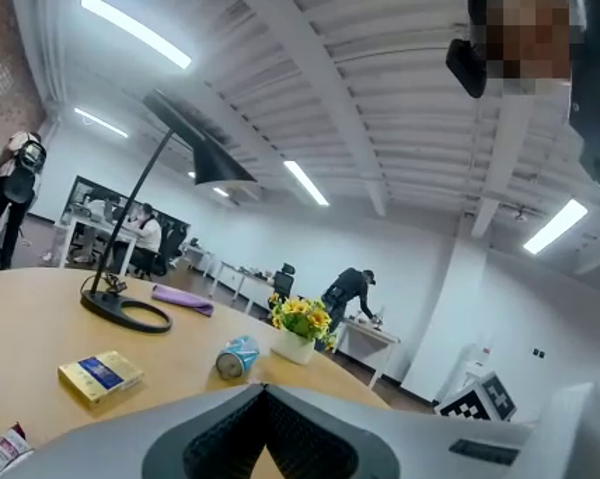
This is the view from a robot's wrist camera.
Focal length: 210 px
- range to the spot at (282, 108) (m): 2.71
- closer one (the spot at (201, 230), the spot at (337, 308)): spot at (337, 308)
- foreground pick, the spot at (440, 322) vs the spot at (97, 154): spot at (440, 322)
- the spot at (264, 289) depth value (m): 4.90
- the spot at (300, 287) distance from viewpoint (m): 4.39
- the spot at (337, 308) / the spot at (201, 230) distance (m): 4.62
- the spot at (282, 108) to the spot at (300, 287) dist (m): 3.24
